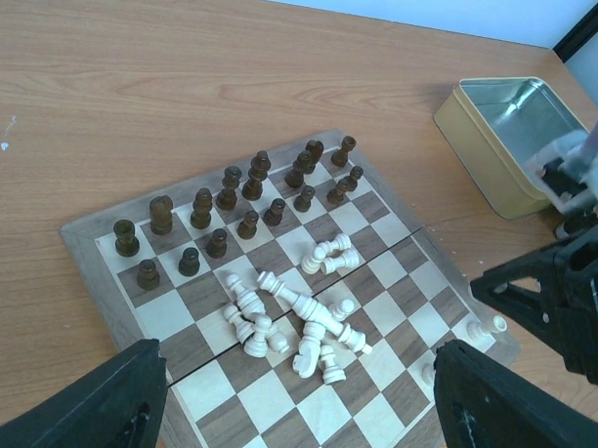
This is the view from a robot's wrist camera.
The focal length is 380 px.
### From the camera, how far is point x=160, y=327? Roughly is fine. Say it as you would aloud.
Twenty-six centimetres.

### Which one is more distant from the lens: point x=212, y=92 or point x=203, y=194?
Point x=212, y=92.

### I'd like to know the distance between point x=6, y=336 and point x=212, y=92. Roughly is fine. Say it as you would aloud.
Thirty centimetres.

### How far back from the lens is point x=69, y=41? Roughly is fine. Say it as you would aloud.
Forty centimetres.

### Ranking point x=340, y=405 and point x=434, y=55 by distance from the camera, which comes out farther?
Point x=434, y=55.

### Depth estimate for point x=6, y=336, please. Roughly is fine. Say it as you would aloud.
Twenty-six centimetres.

